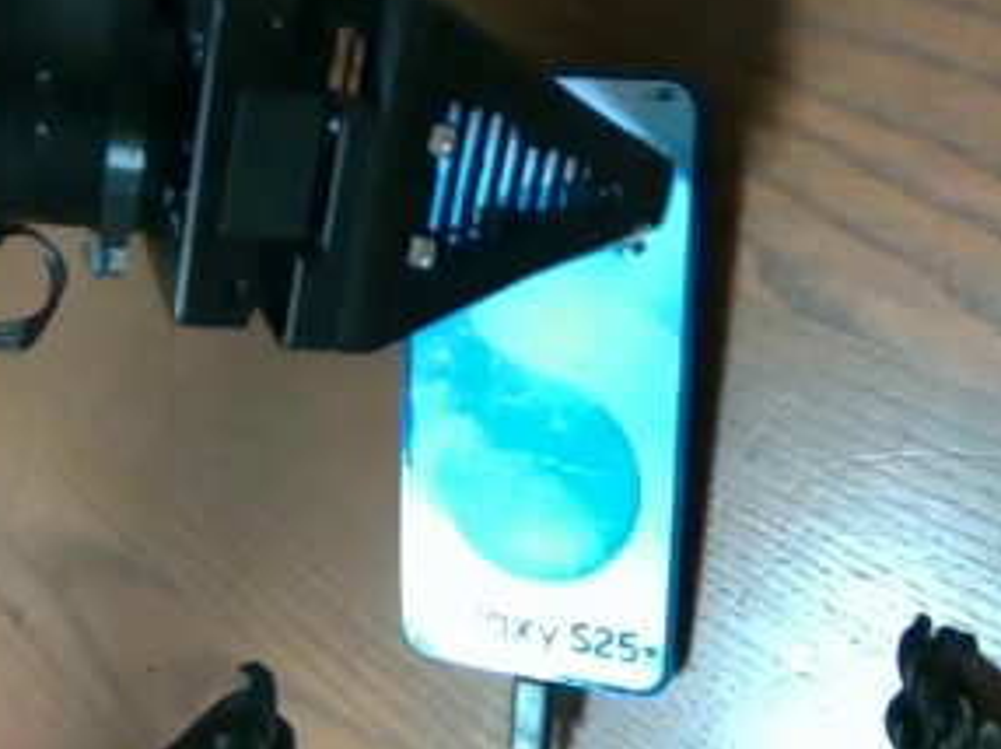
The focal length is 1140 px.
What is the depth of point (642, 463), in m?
0.283
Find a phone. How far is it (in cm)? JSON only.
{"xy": [547, 379], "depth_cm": 28.9}
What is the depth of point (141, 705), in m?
0.441
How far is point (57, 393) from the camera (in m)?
0.455
